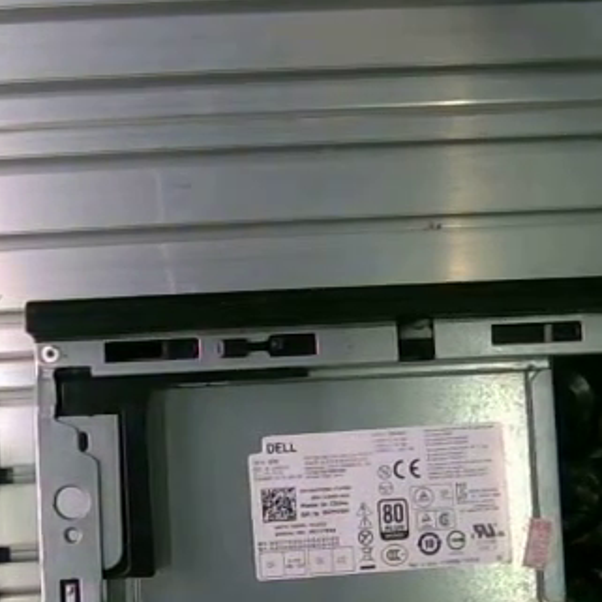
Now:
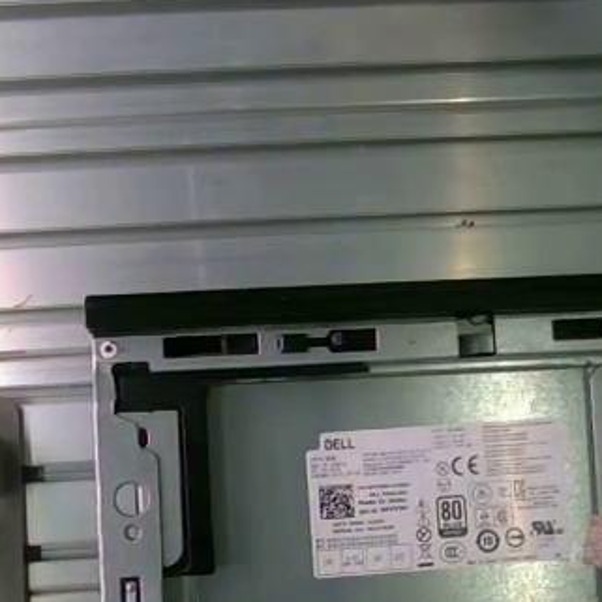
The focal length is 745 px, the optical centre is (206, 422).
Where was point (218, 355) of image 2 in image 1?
[159, 360]
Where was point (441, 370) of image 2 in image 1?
[382, 374]
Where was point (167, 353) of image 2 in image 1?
[109, 358]
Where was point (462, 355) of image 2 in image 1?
[402, 359]
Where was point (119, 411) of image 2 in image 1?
[59, 415]
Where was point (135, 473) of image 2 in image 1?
[76, 476]
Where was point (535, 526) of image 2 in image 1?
[476, 528]
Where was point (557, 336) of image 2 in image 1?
[497, 340]
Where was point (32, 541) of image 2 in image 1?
[1, 542]
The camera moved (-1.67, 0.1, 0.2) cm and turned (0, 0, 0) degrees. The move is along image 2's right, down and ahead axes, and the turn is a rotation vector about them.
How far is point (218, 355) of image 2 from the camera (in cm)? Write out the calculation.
Match in image 1: (159, 360)
Lens distortion: small
Without the rotation = (159, 360) rotated by (0, 0, 0) degrees = (159, 360)
Disparity in x = 159 - 218 = -59 px
Pixels from centre = 159 - 206 = -47 px
Depth = (focal length * move right - pixels from centre * move ahead) / disparity = (745 * (-1.67) - (-47) * 0.2) / (-59) = (-1244.15 - (-9.4)) / (-59) = -1234.75 / (-59) = 20.9 cm
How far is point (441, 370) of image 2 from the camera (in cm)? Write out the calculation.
Match in image 1: (382, 374)
Lens distortion: small
Without the rotation = (382, 374) rotated by (0, 0, 0) degrees = (382, 374)
Disparity in x = 382 - 441 = -59 px
Pixels from centre = 382 - 206 = 176 px
Depth = (focal length * move right - pixels from centre * move ahead) / disparity = (745 * (-1.67) - 176 * 0.2) / (-59) = (-1244.15 - 35.2) / (-59) = -1279.35 / (-59) = 21.7 cm
